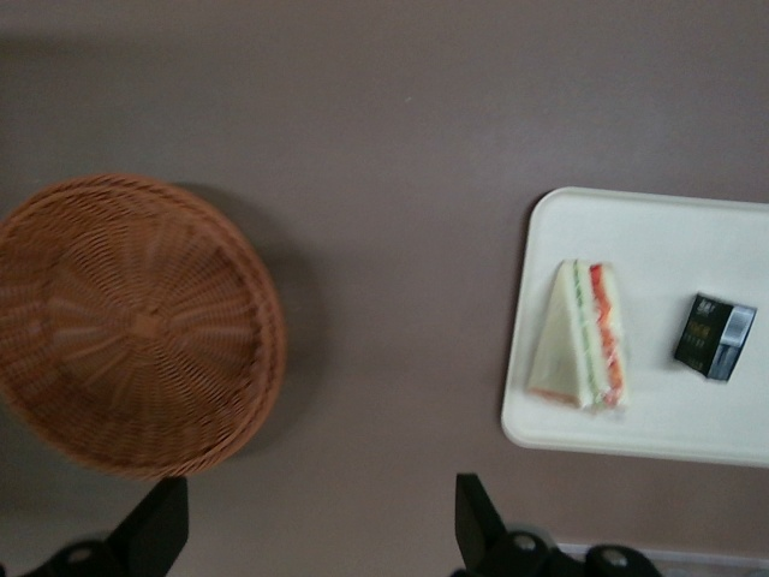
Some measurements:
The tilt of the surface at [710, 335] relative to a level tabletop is 88°.
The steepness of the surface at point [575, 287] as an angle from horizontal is 31°.
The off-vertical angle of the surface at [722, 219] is 89°.
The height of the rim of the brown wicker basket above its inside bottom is 47 mm.
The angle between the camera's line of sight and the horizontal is 79°.
